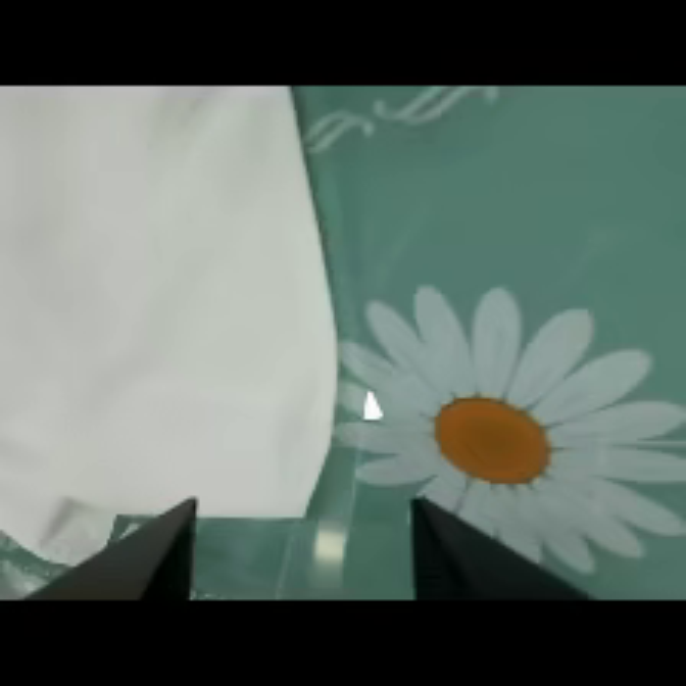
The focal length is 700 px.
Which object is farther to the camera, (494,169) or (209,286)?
(209,286)

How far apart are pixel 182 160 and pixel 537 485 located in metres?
0.17

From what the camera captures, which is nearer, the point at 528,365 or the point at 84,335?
the point at 528,365

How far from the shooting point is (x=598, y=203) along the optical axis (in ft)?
0.62

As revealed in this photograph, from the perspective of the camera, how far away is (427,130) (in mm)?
199

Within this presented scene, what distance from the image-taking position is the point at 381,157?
20.9 cm

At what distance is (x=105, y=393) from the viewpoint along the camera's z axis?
336 mm

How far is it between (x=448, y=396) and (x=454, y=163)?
0.08m

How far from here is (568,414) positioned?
0.766 ft

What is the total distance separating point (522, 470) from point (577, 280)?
0.260 ft

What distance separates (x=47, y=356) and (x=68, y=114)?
130 millimetres

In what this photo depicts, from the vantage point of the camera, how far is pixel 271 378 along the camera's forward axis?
0.935 ft

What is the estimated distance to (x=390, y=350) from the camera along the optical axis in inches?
9.84

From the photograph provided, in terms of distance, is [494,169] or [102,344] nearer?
[494,169]

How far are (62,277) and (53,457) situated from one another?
117mm

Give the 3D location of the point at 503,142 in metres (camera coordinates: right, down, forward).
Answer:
(0.056, -0.065, 0.192)

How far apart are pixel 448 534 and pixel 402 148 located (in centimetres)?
11.1

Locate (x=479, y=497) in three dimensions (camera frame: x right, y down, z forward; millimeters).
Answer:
(70, 45, 273)

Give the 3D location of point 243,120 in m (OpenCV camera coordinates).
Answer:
(-0.017, -0.082, 0.221)

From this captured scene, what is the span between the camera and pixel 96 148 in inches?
9.92

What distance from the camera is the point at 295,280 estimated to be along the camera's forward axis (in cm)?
25.0
